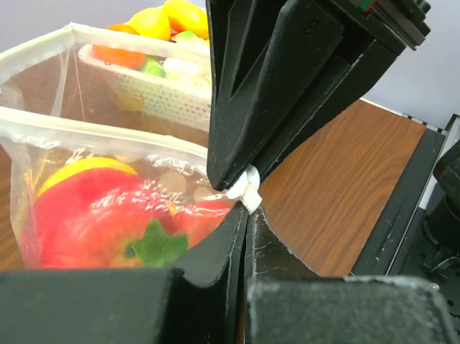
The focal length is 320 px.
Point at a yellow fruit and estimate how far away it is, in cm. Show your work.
Position in the image: (150, 21)
Endpoints: (131, 18), (170, 25)
Size in the image = sqrt((170 - 131)^2 + (25 - 18)^2) = 40 px
True size ≈ 6.0 cm
Distance from the camera = focal length * true size / size in the image = 320 * 6.0 / 40 = 48.0 cm
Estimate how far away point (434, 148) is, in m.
0.540
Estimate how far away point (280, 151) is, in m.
0.134
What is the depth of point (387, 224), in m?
0.420
